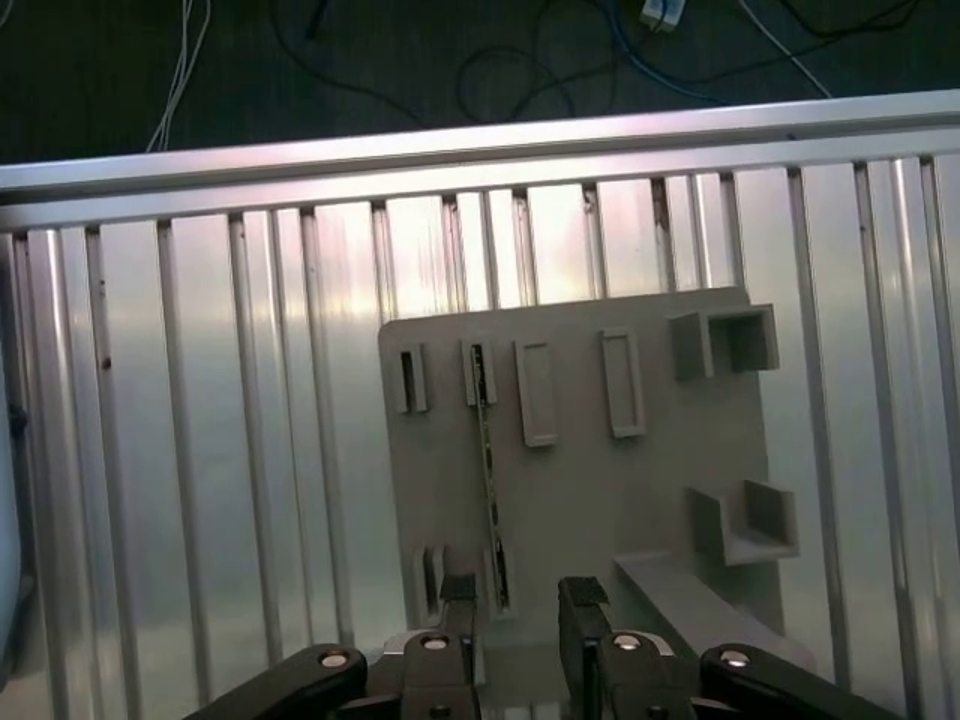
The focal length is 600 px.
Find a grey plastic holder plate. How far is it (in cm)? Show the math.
Pixel: (602, 441)
Endpoints: (398, 518), (765, 481)
Apparent span = √((765 − 398)² + (518 − 481)²) = 369 px
Actual span ≈ 20.3 cm
Depth = focal length × actual span ÷ apparent span = 600 × 20.3 ÷ 369 = 33.0 cm
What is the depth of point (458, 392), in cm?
32.3
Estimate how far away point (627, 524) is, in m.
0.325
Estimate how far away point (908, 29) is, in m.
1.211
